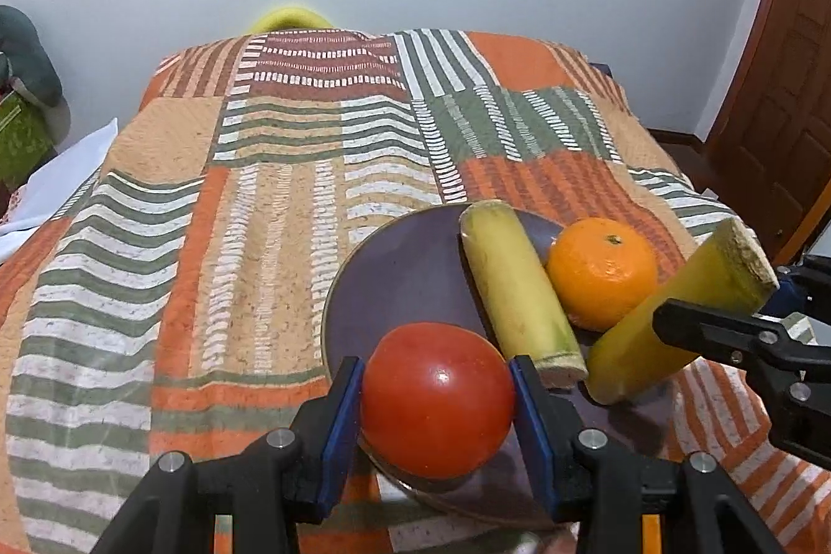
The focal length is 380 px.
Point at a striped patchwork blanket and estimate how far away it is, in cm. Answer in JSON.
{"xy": [159, 315], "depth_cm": 17.1}
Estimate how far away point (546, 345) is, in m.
0.164
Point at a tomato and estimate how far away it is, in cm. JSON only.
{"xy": [436, 385], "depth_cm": 9.4}
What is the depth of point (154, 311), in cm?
17.3
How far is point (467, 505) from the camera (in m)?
0.129
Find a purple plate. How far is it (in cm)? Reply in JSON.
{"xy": [408, 273], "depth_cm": 21.1}
